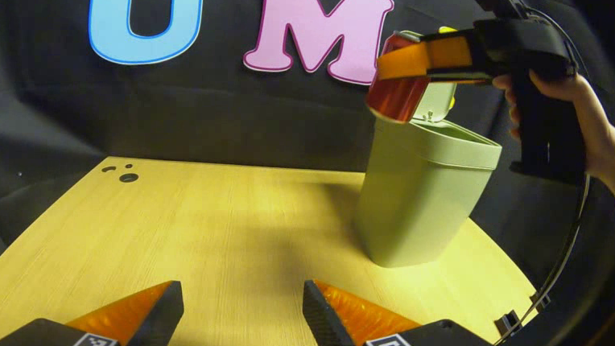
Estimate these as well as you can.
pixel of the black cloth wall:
column 175, row 92
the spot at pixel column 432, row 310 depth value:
13.9 in
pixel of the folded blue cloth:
folded blue cloth not visible
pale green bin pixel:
column 423, row 197
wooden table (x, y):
column 208, row 246
